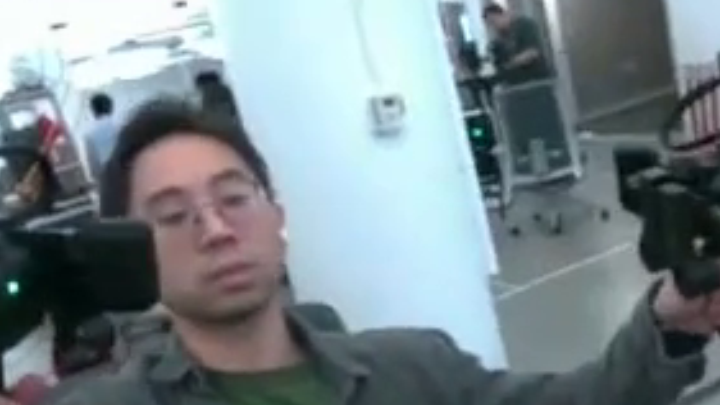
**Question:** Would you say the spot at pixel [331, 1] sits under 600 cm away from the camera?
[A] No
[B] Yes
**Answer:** B

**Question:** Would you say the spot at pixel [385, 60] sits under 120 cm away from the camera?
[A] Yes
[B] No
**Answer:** B

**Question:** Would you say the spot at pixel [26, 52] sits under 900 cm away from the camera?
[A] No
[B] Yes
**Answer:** B

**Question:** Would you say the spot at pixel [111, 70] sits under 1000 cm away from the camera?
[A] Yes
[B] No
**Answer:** A

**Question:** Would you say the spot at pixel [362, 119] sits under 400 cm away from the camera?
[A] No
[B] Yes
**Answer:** B

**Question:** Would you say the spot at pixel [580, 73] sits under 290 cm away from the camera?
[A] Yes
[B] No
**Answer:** B

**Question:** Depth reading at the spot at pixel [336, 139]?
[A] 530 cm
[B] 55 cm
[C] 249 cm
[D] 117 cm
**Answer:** C

